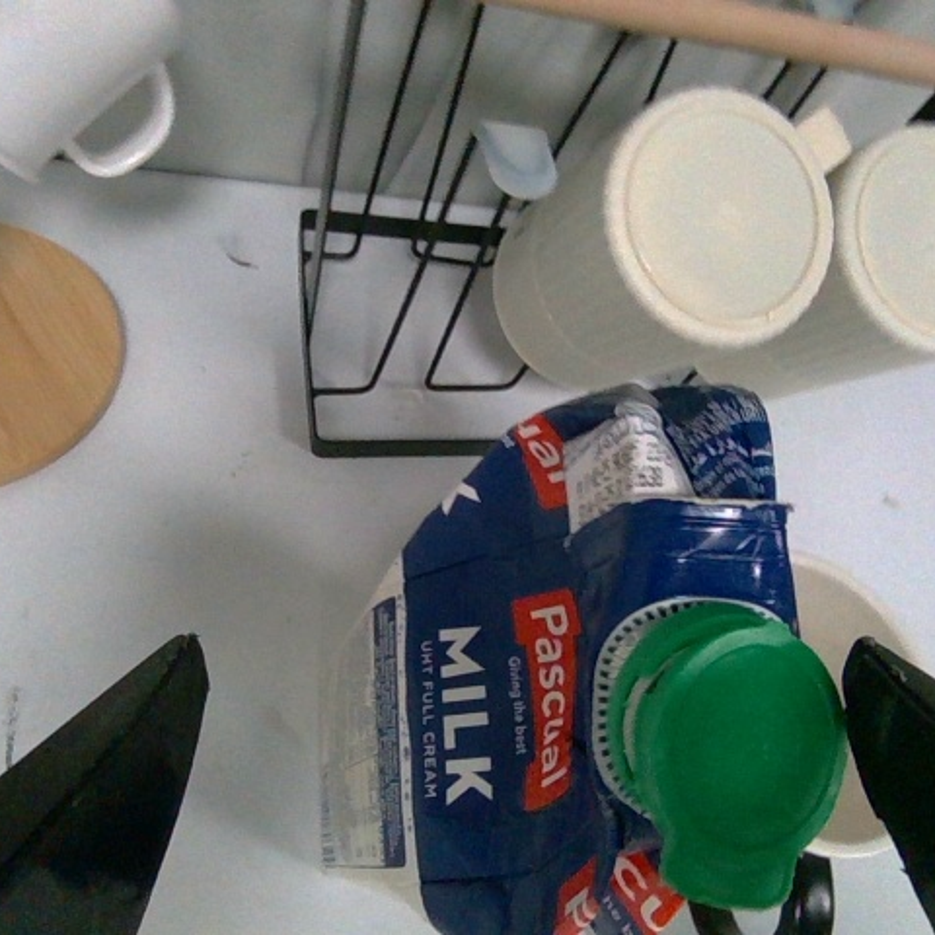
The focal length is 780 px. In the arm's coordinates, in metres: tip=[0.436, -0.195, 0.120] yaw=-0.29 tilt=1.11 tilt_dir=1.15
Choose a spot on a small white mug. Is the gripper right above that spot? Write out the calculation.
Small white mug: pixel (20, 67)
Spot straight below the gripper: (383, 758)
Error right in the image: about -0.111 m
Error up in the image: about 0.159 m
Image right, in the arm's axes = (cos(yaw), sin(yaw)) = (cos(-0.29), sin(-0.29)) = (0.958, -0.286)
Image up, in the arm's axes = (-sin(yaw), cos(yaw)) = (0.286, 0.958)
Move = error right * image right + error up * image up = -0.111 * (0.958, -0.286) + 0.159 * (0.286, 0.958) = (-0.061, 0.184) m
Goal = tip + move = (0.436, -0.195) + (-0.061, 0.184) = (0.375, -0.011) m
Distance to move = sqrt((-0.061)^2 + 0.184^2) = 0.194 m
Lined up (within 0.02 m)? 0.194 >= 0.02, so no
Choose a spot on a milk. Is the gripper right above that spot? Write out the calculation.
Milk: pixel (478, 741)
Spot straight below the gripper: (383, 758)
Error right in the image: about 0.011 m
Error up in the image: about -0.002 m
Image right, in the arm's axes = (cos(yaw), sin(yaw)) = (cos(-0.29), sin(-0.29)) = (0.958, -0.286)
Image up, in the arm's axes = (-sin(yaw), cos(yaw)) = (0.286, 0.958)
Move = error right * image right + error up * image up = 0.011 * (0.958, -0.286) + (-0.002) * (0.286, 0.958) = (0.010, -0.005) m
Goal = tip + move = (0.436, -0.195) + (0.010, -0.005) = (0.446, -0.200) m
Distance to move = sqrt(0.010^2 + (-0.005)^2) = 0.011 m
Lined up (within 0.02 m)? 0.011 < 0.02, so yes
